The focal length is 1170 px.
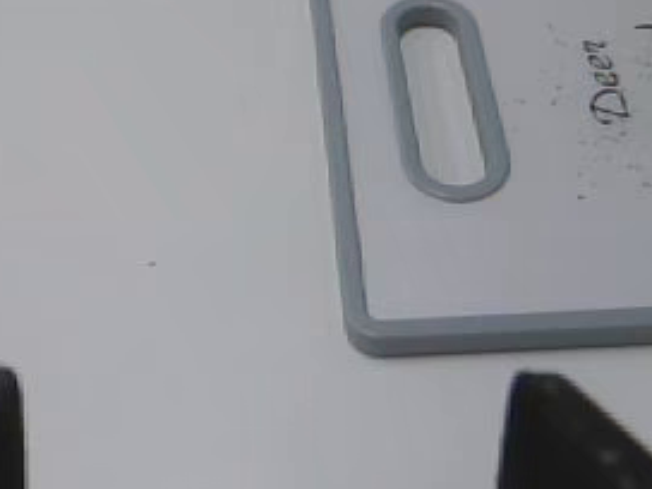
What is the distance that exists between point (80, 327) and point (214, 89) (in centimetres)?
12.4

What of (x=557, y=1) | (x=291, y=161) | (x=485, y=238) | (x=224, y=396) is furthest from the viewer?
(x=557, y=1)

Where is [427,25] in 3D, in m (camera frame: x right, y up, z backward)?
(0.044, 0.095, -0.508)

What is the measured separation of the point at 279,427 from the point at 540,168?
0.145 m

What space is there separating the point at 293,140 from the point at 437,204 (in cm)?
6.6

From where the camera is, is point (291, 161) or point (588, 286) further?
point (291, 161)

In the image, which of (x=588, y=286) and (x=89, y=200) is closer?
(x=588, y=286)

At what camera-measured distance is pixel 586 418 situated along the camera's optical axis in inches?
4.51

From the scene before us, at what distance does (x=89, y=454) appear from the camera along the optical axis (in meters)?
0.387

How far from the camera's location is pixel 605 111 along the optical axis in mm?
471

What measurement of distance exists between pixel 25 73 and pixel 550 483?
414 mm

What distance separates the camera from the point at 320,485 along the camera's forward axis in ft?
1.254

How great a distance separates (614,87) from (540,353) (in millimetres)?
127

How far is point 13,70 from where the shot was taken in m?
0.494

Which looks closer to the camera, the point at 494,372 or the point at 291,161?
the point at 494,372

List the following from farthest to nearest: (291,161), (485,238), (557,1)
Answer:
(557,1) → (291,161) → (485,238)

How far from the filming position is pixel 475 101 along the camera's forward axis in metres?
0.474

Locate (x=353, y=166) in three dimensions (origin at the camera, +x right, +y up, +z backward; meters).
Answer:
(0.011, 0.030, -0.457)

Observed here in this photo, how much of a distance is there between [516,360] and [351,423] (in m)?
0.062

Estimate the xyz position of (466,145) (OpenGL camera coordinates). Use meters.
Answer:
(0.055, 0.039, -0.465)

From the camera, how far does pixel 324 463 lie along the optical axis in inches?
15.20

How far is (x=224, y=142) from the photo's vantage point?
0.469 metres

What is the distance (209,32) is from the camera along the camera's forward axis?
1.666 ft
